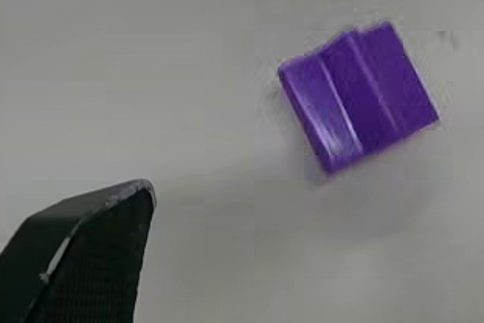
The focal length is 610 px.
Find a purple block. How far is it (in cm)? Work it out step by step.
Position in the image: (357, 97)
Opposite edges: (301, 121), (412, 67)
Apparent size = √((412 - 301)² + (121 - 67)²) = 123 px
Actual size ≈ 3.0 cm
Depth = focal length × actual size / apparent size = 610 × 3.0 / 123 = 14.9 cm
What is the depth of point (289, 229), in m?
0.15
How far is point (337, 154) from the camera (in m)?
0.14
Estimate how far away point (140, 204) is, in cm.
9.7
